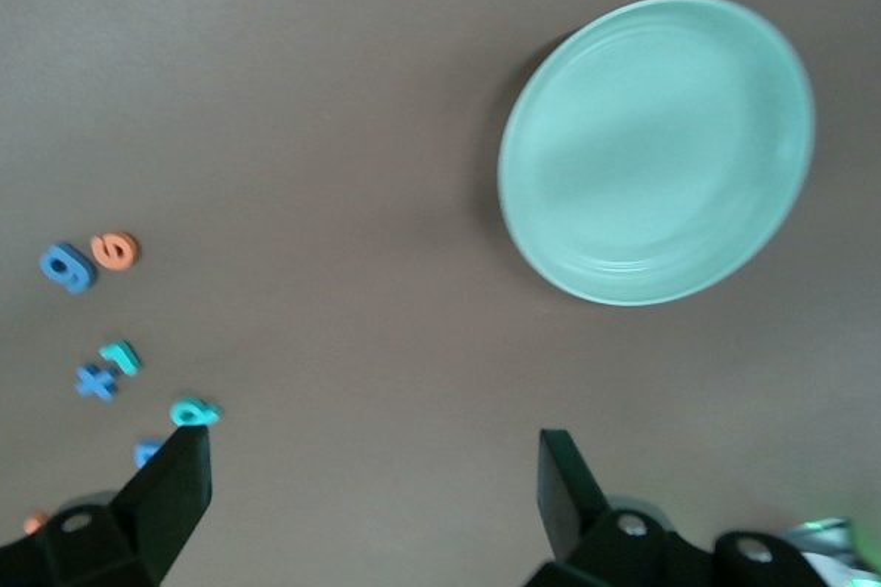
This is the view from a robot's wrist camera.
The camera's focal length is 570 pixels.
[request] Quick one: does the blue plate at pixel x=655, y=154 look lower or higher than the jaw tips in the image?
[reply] higher
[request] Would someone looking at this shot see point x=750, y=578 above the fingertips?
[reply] no
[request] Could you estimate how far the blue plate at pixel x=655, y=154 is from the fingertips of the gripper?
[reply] roughly 29 cm
